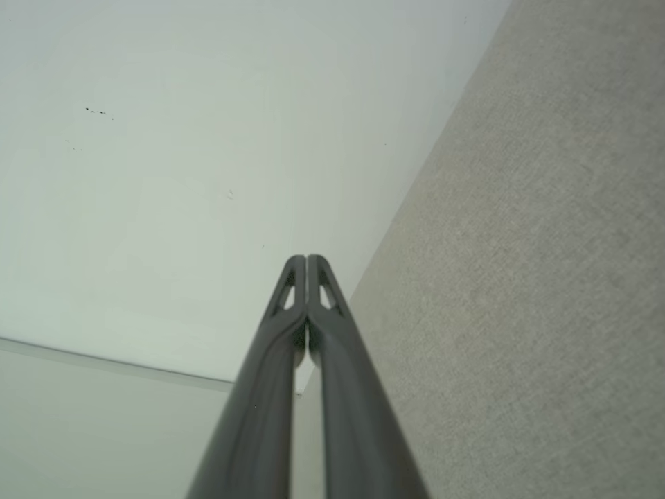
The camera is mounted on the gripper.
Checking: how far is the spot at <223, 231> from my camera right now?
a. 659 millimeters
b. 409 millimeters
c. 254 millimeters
a
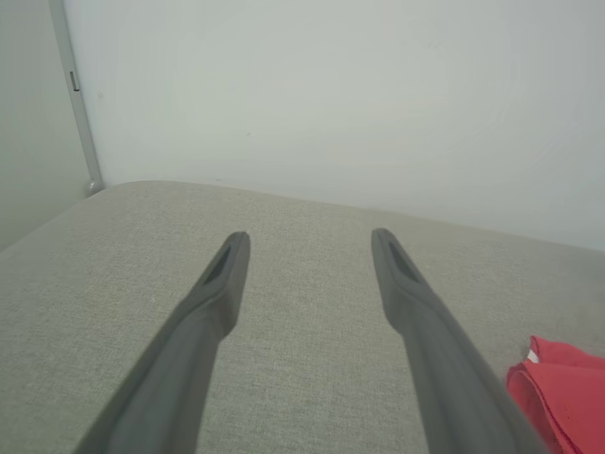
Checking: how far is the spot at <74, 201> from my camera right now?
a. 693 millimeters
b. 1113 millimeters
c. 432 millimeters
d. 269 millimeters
a
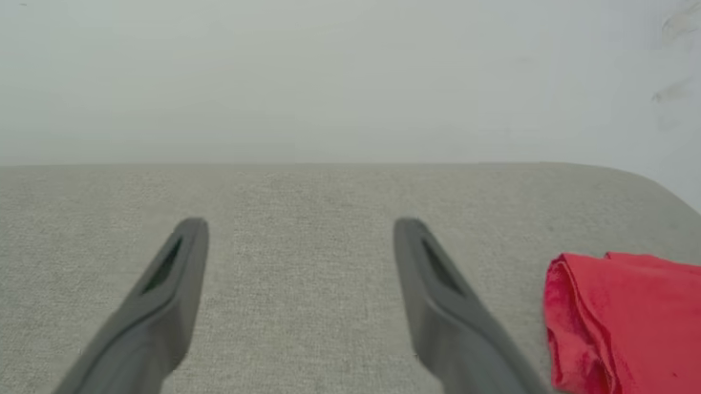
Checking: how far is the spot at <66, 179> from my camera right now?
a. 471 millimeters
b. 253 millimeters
a
